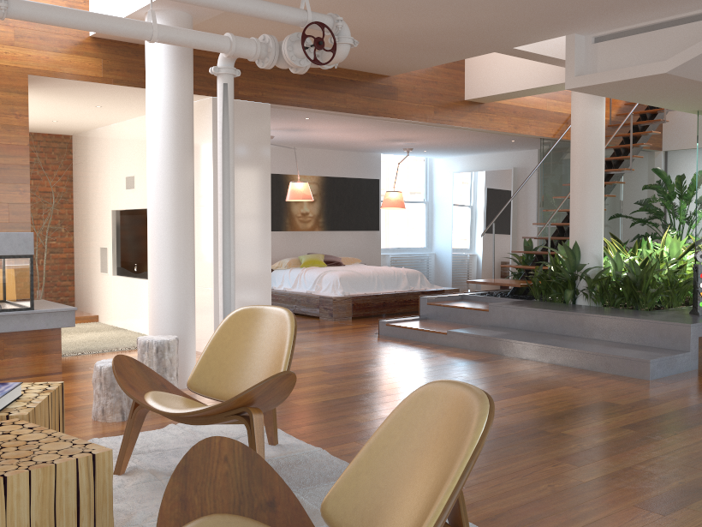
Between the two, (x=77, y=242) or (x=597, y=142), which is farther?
(x=77, y=242)

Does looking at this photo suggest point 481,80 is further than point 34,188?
No

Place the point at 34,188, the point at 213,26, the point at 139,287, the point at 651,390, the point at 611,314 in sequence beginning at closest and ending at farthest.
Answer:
1. the point at 651,390
2. the point at 213,26
3. the point at 611,314
4. the point at 139,287
5. the point at 34,188

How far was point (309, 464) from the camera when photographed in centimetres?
364

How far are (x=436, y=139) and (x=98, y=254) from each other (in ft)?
15.4

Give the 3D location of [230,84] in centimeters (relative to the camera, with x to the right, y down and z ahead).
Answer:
(-77, -114, 486)

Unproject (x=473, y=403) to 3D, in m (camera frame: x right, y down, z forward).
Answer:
(0.29, 0.33, 1.82)

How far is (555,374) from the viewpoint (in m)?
5.87

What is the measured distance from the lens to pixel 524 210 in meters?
12.0

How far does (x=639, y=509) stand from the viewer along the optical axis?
10.0 ft

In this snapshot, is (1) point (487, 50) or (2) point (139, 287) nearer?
(1) point (487, 50)

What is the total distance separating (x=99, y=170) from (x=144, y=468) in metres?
5.89

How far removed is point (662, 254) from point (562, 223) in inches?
53.3

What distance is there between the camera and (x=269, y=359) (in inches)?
146

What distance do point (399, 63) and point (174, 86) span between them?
2.75m

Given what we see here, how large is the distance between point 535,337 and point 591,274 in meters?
1.13

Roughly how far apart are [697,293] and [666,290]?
25.1 inches

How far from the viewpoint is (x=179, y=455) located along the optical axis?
12.4 ft

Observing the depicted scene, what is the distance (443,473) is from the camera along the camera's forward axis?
69.3 inches

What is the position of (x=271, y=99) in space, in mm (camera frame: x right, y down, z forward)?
(-730, -1507, 6997)

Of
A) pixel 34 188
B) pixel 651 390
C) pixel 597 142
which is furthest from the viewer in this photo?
pixel 34 188

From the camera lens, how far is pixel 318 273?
394 inches

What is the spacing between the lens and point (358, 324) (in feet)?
29.2
